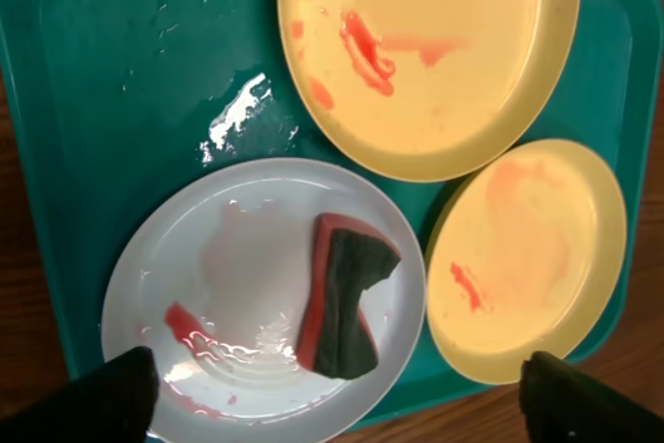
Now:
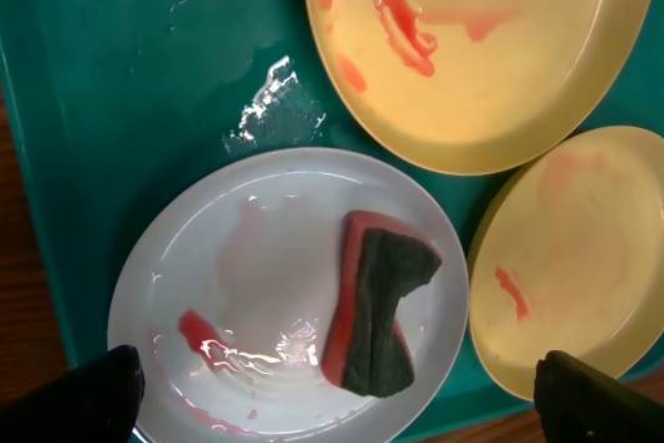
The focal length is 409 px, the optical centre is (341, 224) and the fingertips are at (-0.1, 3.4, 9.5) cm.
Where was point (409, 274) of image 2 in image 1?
[371, 269]
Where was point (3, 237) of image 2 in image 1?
[2, 239]
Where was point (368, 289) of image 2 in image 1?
[335, 282]
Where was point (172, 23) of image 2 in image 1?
[161, 47]
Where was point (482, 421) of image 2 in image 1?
[442, 402]
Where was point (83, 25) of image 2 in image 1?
[81, 49]
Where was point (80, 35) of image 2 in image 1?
[79, 57]
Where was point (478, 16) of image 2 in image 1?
[431, 45]
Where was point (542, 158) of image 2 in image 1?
[489, 166]
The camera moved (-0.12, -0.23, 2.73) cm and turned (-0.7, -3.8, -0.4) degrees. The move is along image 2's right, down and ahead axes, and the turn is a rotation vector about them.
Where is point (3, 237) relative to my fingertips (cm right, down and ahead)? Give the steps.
Match in image 1: (2, 239)
Lens distortion: small
With the camera's turn undone = (2, 239) rotated by (0.7, 3.8, 0.4) degrees = (45, 231)
Disparity in x = 45 - 3 = 42 px
Pixels from centre = 45 - 341 = -296 px
Depth = (focal length × move right - pixels from centre × move ahead) / disparity = (409 × (-0.12) - (-296) × 2.73) / 42 = (-49.08 - (-808.08)) / 42 = 759 / 42 = 18.1 cm
Right of the camera ≈ -15.2 cm
Down from the camera ≈ 0.6 cm
From the fingertips = (right, down, depth) - fingertips = (-15.2, 0.6, 18.1) - (-0.1, 3.4, 9.5) = (-15.1, -2.8, 8.6) cm
Would the fingertips close on that exact spot? no
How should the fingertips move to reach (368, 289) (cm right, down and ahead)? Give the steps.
Match in image 1: (335, 282)
Lens distortion: small
With the camera's turn undone = (335, 282) rotated by (0.7, 3.8, 0.4) degrees = (362, 277)
Disparity in y = 277 - 289 = -12 px
Pixels from centre = 277 - 224 = 53 px
Depth = (focal length × move down - pixels from centre × move ahead) / disparity = (409 × (-0.23) - 53 × 2.73) / (-12) = (-94.07 - 144.69) / (-12) = -238.76 / (-12) = 19.9 cm
Right of the camera = (x - centre x) × depth / focal length = (368 - 341) × 19.9 / 409 = 1.3 cm
Down from the camera = (y - centre y) × depth / focal length = (289 - 224) × 19.9 / 409 = 3.2 cm
From the fingertips = (right, down, depth) - fingertips = (1.3, 3.2, 19.9) - (-0.1, 3.4, 9.5) = (1.4, -0.2, 10.4) cm
Would the fingertips close on that exact spot? no
